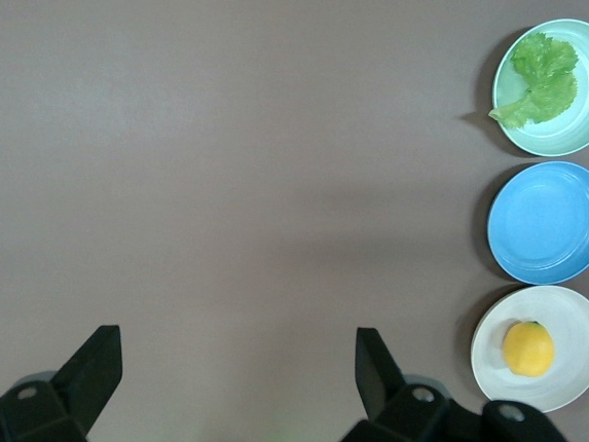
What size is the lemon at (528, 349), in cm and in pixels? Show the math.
True size ≈ 8.3 cm
Opposite edges: (528, 322), (528, 376)
Apparent size = 376 − 322 = 54 px
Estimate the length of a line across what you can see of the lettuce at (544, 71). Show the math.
True size ≈ 13.1 cm
Opposite edges: (524, 125), (557, 40)
Apparent size = √((557 − 524)² + (125 − 40)²) = 91 px
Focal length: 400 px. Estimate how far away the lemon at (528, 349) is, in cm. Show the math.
Depth = focal length × true size / apparent size = 400 × 8.3 / 54 = 61.5 cm
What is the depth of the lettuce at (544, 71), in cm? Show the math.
Depth = focal length × true size / apparent size = 400 × 13.1 / 91 = 57.6 cm
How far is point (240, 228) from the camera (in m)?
0.618
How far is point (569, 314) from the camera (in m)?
0.657
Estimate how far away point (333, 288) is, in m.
0.640
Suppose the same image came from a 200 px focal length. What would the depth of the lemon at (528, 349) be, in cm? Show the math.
Depth = focal length × true size / apparent size = 200 × 8.3 / 54 = 30.7 cm
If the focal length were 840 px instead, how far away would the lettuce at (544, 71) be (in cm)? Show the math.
Depth = focal length × true size / apparent size = 840 × 13.1 / 91 = 120.9 cm
